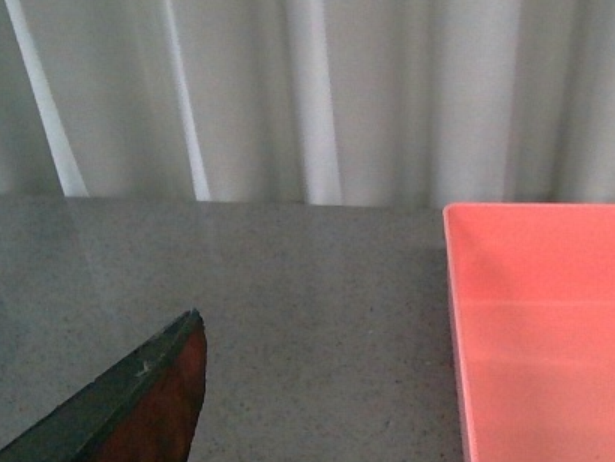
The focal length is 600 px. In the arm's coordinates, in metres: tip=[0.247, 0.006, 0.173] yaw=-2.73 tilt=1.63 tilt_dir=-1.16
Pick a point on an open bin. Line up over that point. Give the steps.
Open bin: pixel (605, 401)
Spot straight below the gripper: below the picture
Offset right in the picture ≈ 0.142 m
Offset up in the picture ≈ 0.249 m
Picture right, in the arm's axes = (cos(yaw), sin(yaw)) = (cos(-2.73), sin(-2.73)) = (-0.916, -0.400)
Picture up, in the arm's axes = (-sin(yaw), cos(yaw)) = (0.400, -0.916)
Move = offset right * picture right + offset up * picture up = 0.142 * (-0.916, -0.400) + 0.249 * (0.400, -0.916) = (-0.030, -0.285) m
New position = tip + move = (0.247, 0.006) + (-0.030, -0.285) = (0.217, -0.279) m
Length of the move = sqrt((-0.030)^2 + (-0.285)^2) = 0.287 m
Lined up before the move (within 0.02 m)? 0.287 >= 0.02, so no
